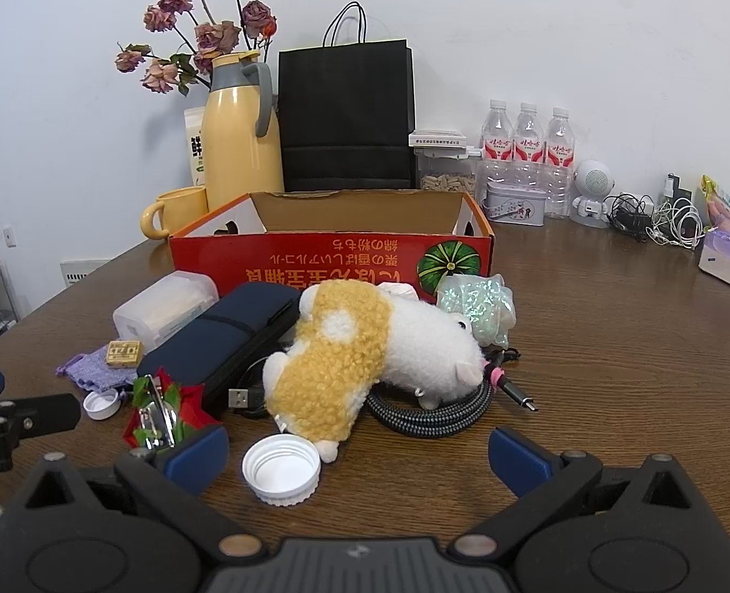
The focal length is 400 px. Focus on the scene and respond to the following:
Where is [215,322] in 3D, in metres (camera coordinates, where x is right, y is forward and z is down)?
(-0.108, 0.275, 0.017)

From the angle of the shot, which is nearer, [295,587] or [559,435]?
[295,587]

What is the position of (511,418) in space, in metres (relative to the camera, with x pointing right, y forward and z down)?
(0.096, 0.240, 0.078)

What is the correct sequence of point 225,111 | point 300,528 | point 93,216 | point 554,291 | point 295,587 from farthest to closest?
point 93,216 > point 225,111 > point 554,291 > point 300,528 > point 295,587

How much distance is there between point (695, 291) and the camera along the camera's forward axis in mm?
430

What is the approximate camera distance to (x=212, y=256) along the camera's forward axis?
38.8cm

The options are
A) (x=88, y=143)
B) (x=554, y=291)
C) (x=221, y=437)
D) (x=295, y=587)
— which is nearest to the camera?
(x=295, y=587)

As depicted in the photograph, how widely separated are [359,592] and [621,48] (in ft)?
3.10

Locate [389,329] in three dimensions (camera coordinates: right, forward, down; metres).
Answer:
(0.014, 0.230, 0.019)

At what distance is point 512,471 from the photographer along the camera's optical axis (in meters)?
0.11

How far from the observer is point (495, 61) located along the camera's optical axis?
671 mm

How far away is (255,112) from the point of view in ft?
1.94

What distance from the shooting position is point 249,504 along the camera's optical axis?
183mm

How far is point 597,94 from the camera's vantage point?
25.31 inches

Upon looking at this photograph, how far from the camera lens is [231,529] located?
57mm

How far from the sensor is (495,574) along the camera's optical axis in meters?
0.04

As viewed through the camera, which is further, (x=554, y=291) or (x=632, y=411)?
(x=554, y=291)

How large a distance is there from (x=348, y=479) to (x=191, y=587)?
172 millimetres

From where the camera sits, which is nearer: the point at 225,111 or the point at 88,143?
the point at 225,111

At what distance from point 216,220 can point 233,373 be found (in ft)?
0.98

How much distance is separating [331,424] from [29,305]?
5.995ft

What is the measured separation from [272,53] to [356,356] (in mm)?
806

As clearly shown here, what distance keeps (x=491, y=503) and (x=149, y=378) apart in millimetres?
198
